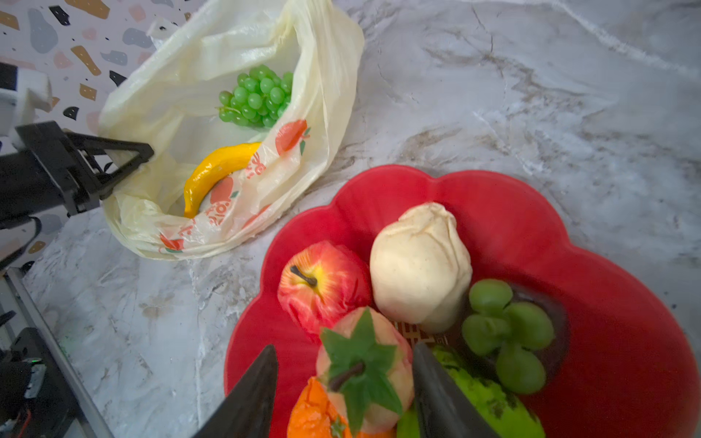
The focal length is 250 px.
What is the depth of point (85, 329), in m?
0.33
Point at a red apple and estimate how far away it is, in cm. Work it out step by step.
Location: (325, 281)
Opposite edges: (286, 310), (361, 260)
Apparent span = sqrt((361 - 286)^2 + (310 - 260)^2) = 90 px
Physical span ≈ 5.9 cm
Depth = focal length * physical span / apparent span = 250 * 5.9 / 90 = 16.4 cm
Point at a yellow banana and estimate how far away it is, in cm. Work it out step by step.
Location: (230, 158)
Opposite edges: (184, 202), (245, 143)
Apparent span = sqrt((245 - 184)^2 + (202 - 143)^2) = 85 px
Physical span ≈ 11.3 cm
Depth = focal length * physical span / apparent span = 250 * 11.3 / 85 = 33.2 cm
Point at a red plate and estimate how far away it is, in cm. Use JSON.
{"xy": [624, 387], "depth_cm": 12.4}
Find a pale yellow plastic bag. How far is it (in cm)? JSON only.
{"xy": [303, 35], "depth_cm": 22.9}
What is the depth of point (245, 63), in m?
0.31
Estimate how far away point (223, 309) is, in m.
0.27
